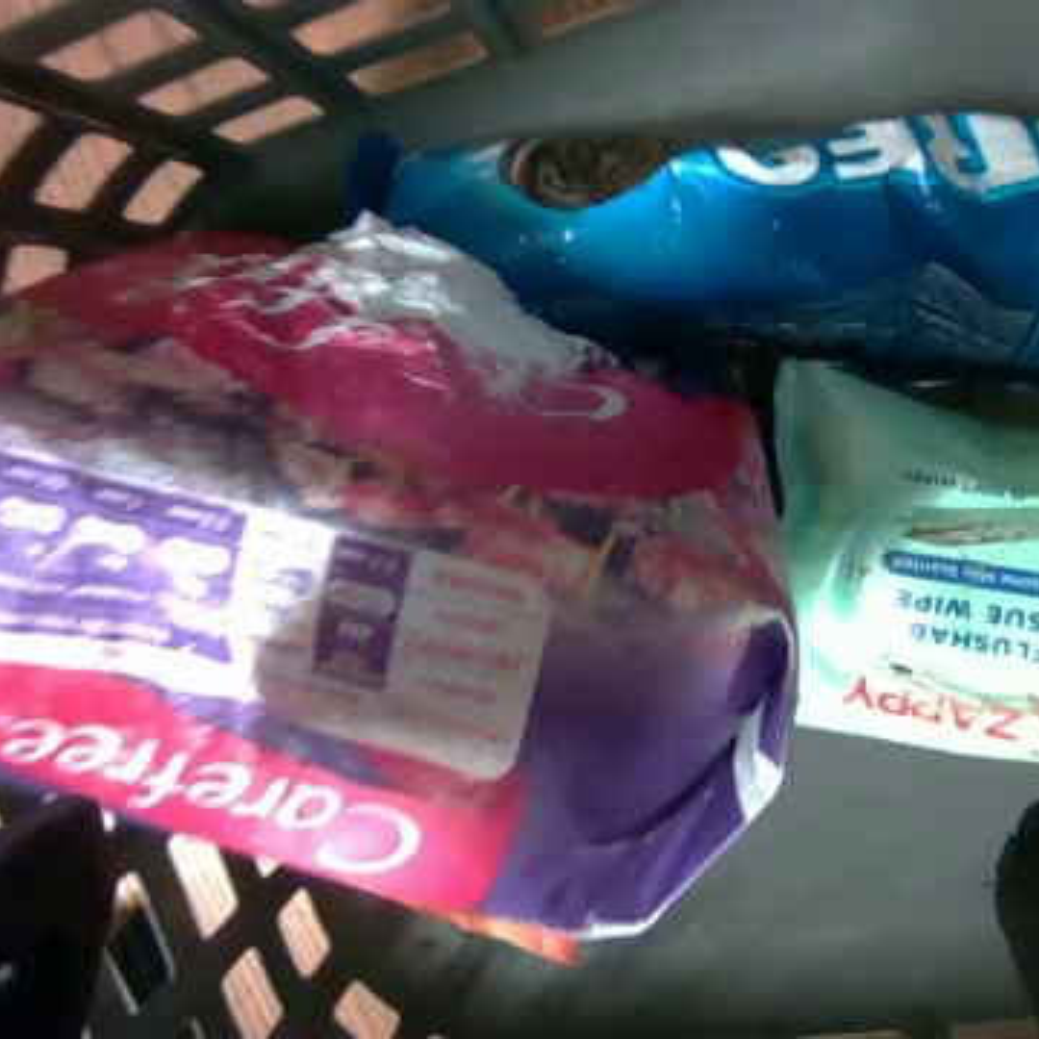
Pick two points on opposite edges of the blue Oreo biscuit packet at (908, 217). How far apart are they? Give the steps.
Physical size ≈ 4.7 cm
Opposite edges: (901, 370), (913, 116)
Size in the image = sqrt((913 - 901)^2 + (370 - 116)^2) = 254 px
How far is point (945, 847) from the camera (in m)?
0.221
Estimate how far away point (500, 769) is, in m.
0.109
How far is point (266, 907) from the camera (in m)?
0.227
